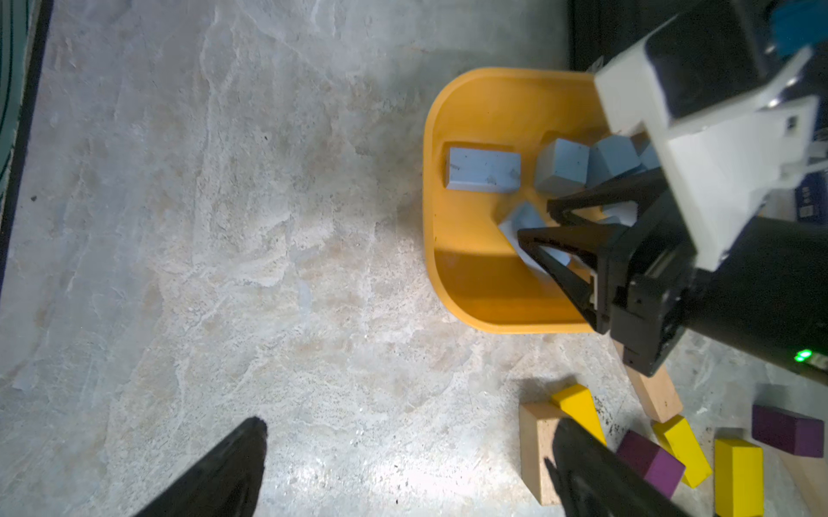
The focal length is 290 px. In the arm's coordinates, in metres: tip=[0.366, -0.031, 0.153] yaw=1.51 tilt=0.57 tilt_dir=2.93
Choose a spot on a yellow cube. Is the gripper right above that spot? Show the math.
Yellow cube: at (740, 481)
Going straight down, the gripper lands at: (392, 345)
Offset right in the image ≈ 0.300 m
Offset up in the image ≈ -0.113 m
Image right, in the arm's axes = (cos(yaw), sin(yaw)) = (cos(1.51), sin(1.51)) = (0.061, 0.998)
Image up, in the arm's axes = (-sin(yaw), cos(yaw)) = (-0.998, 0.061)
Move = offset right * image right + offset up * image up = 0.300 * (0.061, 0.998) + (-0.113) * (-0.998, 0.061) = (0.131, 0.293) m
Goal = tip + move = (0.366, -0.031) + (0.131, 0.293) = (0.497, 0.262) m
Distance to move = sqrt(0.131^2 + 0.293^2) = 0.321 m
Lined up (within 0.02 m)? 0.321 >= 0.02, so no
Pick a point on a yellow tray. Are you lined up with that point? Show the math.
Yellow tray: at (501, 108)
Going straight down, the gripper lands at: (392, 345)
Offset right in the image ≈ 0.084 m
Offset up in the image ≈ 0.173 m
Image right, in the arm's axes = (cos(yaw), sin(yaw)) = (cos(1.51), sin(1.51)) = (0.061, 0.998)
Image up, in the arm's axes = (-sin(yaw), cos(yaw)) = (-0.998, 0.061)
Move = offset right * image right + offset up * image up = 0.084 * (0.061, 0.998) + 0.173 * (-0.998, 0.061) = (-0.168, 0.094) m
Goal = tip + move = (0.366, -0.031) + (-0.168, 0.094) = (0.198, 0.063) m
Distance to move = sqrt((-0.168)^2 + 0.094^2) = 0.193 m
Lined up (within 0.02 m)? 0.193 >= 0.02, so no
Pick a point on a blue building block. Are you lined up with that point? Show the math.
Blue building block: at (565, 157)
Going straight down, the gripper lands at: (392, 345)
Offset right in the image ≈ 0.138 m
Offset up in the image ≈ 0.142 m
Image right, in the arm's axes = (cos(yaw), sin(yaw)) = (cos(1.51), sin(1.51)) = (0.061, 0.998)
Image up, in the arm's axes = (-sin(yaw), cos(yaw)) = (-0.998, 0.061)
Move = offset right * image right + offset up * image up = 0.138 * (0.061, 0.998) + 0.142 * (-0.998, 0.061) = (-0.133, 0.146) m
Goal = tip + move = (0.366, -0.031) + (-0.133, 0.146) = (0.233, 0.115) m
Distance to move = sqrt((-0.133)^2 + 0.146^2) = 0.197 m
Lined up (within 0.02 m)? 0.197 >= 0.02, so no
